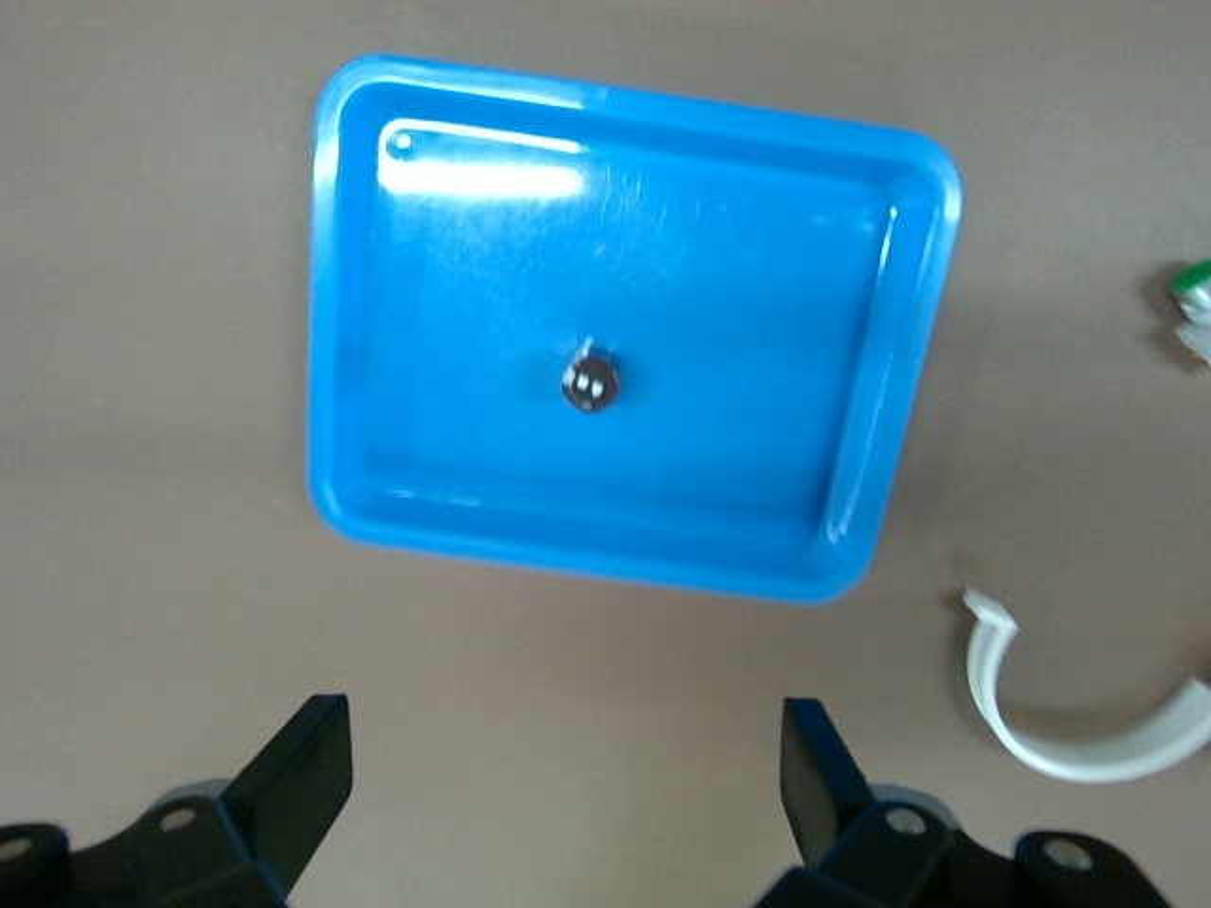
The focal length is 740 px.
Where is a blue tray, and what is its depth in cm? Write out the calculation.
Pixel: (523, 231)
Edge pixels: (314, 290), (919, 375)
Size in pixels = √((919 - 314)² + (375 - 290)²) = 611 px
Physical size ≈ 33.3 cm
Distance from the camera = focal length × physical size / size in pixels = 740 × 33.3 / 611 = 40.3 cm
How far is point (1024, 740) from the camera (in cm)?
48.8
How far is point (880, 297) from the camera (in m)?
0.410
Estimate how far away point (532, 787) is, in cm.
51.8
